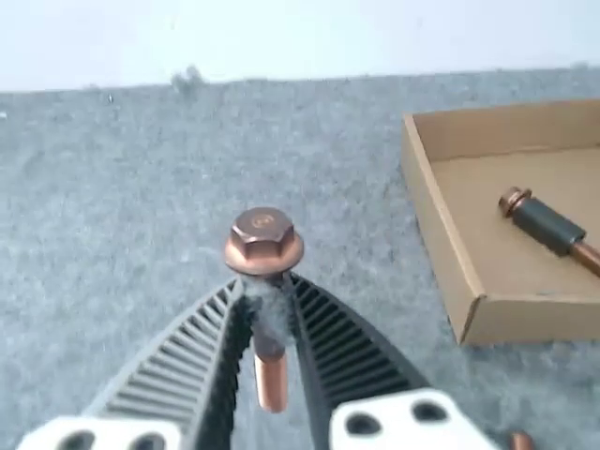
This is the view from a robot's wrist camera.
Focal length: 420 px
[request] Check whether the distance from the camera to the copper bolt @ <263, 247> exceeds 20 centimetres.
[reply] no
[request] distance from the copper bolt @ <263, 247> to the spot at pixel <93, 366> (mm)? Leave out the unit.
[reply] 144
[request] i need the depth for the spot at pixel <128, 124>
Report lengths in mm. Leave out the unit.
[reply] 352
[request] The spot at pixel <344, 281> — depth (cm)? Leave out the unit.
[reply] 23.3
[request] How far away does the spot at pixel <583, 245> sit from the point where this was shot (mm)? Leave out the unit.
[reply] 231
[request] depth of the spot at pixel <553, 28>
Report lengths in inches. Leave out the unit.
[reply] 14.8
